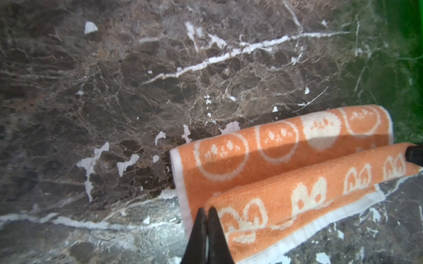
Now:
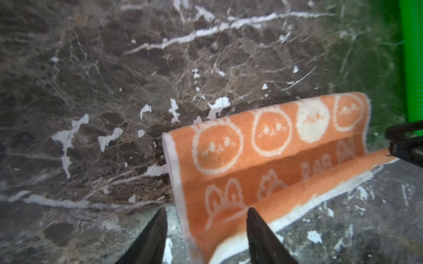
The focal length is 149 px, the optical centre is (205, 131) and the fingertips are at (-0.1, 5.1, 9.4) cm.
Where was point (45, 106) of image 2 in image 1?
[71, 136]
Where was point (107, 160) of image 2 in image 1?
[125, 184]
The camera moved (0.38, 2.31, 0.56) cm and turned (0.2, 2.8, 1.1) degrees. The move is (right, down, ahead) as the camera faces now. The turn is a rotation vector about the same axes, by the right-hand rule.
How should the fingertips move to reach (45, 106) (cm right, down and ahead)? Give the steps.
In image 1: (71, 136)
Lens distortion: small
With the camera's turn undone = (71, 136) rotated by (-0.2, -2.8, -1.1) degrees = (57, 140)
Parallax in y = 140 − 106 = 34 px
Pixels from centre = 140 − 131 = 9 px
Depth = (focal length × move down − pixels from centre × move ahead) ÷ parallax = (149 × 2.31 − 9 × 0.56) ÷ 34 = (344.19 − 5.04) ÷ 34 = 339.15 ÷ 34 = 10.0 cm
Right of the camera = (x − centre x) × depth ÷ focal length = (45 − 205) × 10.0 ÷ 149 = -10.7 cm
Down from the camera = (y − centre y) × depth ÷ focal length = (106 − 131) × 10.0 ÷ 149 = -1.7 cm
From the fingertips = (right, down, depth) − fingertips = (-10.7, -1.7, 10.0) − (-0.1, 5.1, 9.4) = (-10.6, -6.8, 0.6) cm
Would closing now pinch that exact spot? no
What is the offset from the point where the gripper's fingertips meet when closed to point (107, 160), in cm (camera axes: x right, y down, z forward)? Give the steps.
In image 1: (125, 184)
Lens distortion: small
With the camera's turn undone = (125, 184) rotated by (-0.2, -2.8, -1.1) degrees = (116, 188)
Parallax in y = 188 − 160 = 28 px
Pixels from centre = 188 − 131 = 57 px
Depth = (focal length × move down − pixels from centre × move ahead) ÷ parallax = (149 × 2.31 − 57 × 0.56) ÷ 28 = (344.19 − 31.92) ÷ 28 = 312.27 ÷ 28 = 11.2 cm
Right of the camera ≈ -7.5 cm
Down from the camera ≈ 2.0 cm
From the fingertips = (right, down, depth) − fingertips = (-7.5, 2.0, 11.2) − (-0.1, 5.1, 9.4) = (-7.4, -3.1, 1.8) cm
Would closing now pinch that exact spot? no
